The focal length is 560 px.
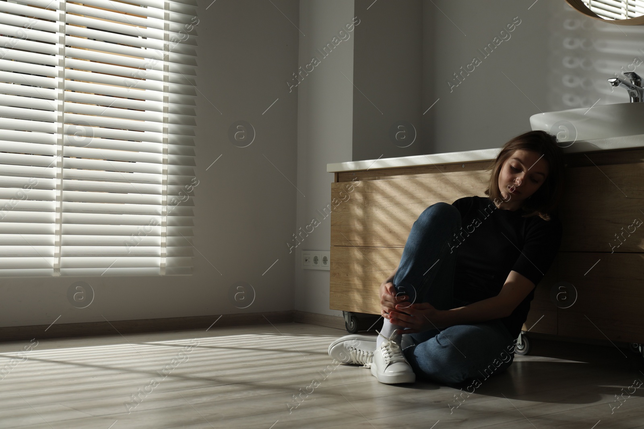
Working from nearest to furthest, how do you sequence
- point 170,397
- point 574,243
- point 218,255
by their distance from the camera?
point 170,397 < point 574,243 < point 218,255

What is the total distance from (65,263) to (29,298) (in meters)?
0.18

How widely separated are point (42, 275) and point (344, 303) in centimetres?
118

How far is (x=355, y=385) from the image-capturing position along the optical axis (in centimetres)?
141

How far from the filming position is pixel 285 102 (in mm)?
2795

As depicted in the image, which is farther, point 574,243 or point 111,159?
point 111,159

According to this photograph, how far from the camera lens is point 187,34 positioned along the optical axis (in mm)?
2484

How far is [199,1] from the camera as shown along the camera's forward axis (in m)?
2.53

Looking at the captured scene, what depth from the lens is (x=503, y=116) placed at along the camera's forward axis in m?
2.39

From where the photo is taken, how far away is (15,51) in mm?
2117

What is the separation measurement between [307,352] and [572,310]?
840 millimetres

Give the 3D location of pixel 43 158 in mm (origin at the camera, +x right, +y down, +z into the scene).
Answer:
(-1074, -216, 2154)

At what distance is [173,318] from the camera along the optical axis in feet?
7.91

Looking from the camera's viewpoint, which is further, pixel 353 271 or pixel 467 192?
pixel 353 271

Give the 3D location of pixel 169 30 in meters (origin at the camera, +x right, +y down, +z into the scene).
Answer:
(-0.67, -0.81, 2.45)

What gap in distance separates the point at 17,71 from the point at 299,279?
4.92ft

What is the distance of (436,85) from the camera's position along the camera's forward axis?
272 centimetres

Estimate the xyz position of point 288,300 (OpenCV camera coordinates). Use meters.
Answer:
(-0.16, 0.43, 2.76)

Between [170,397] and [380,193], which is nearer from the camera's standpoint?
[170,397]

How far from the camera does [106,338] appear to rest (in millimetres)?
2146

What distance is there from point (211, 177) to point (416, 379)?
1437mm

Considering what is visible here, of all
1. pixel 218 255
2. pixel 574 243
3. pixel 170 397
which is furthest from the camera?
pixel 218 255

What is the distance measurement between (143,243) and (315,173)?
0.86 m
